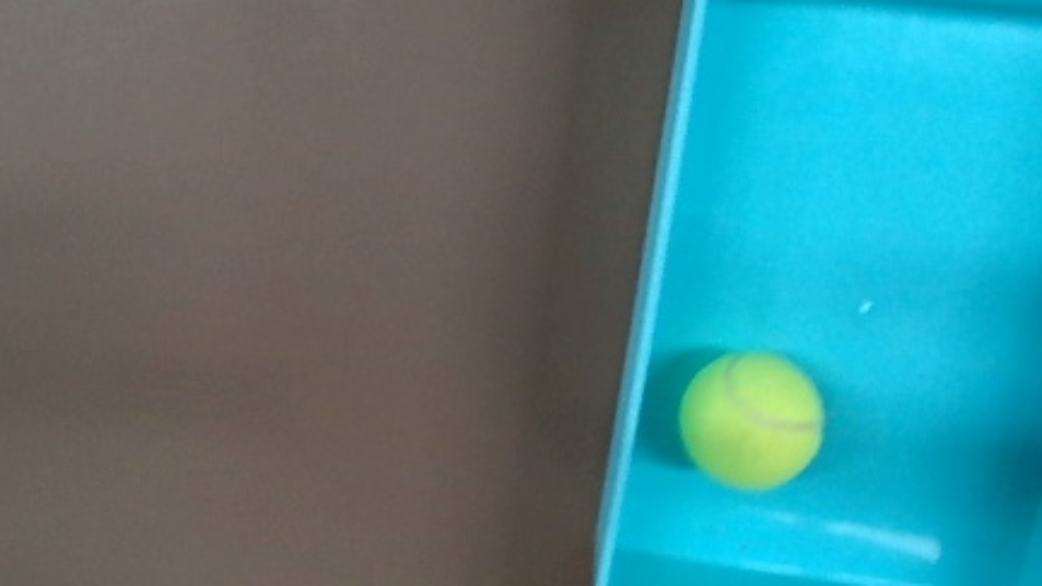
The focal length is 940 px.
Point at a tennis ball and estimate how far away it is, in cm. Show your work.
Position in the image: (751, 411)
Endpoints: (678, 420), (823, 420)
Apparent size = 823 - 678 = 145 px
True size: about 6.5 cm
Depth = focal length * true size / apparent size = 940 * 6.5 / 145 = 42.1 cm
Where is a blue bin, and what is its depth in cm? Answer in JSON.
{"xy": [912, 198], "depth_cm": 44.8}
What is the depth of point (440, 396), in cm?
49.8
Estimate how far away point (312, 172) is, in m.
0.479
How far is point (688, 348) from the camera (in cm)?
47.9
